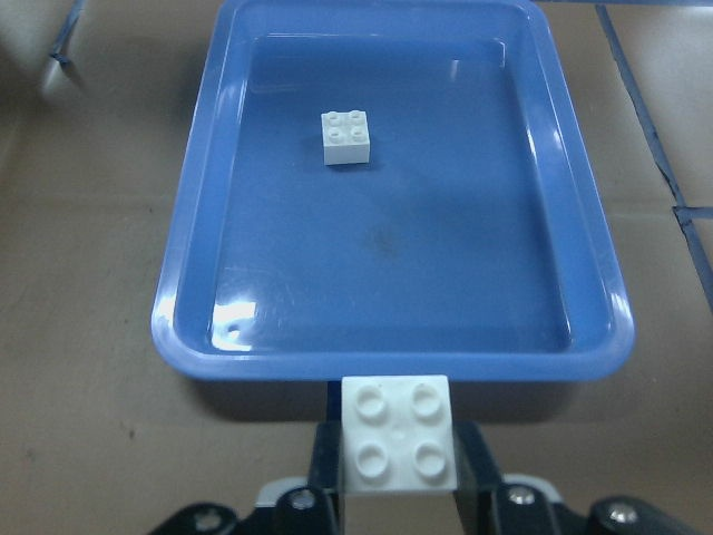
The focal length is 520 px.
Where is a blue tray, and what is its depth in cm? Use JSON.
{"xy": [453, 255], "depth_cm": 33.9}
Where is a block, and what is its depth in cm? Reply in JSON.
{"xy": [397, 422], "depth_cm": 14.6}
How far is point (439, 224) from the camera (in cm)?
35.1
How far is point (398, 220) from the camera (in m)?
0.352
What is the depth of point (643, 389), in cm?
29.6
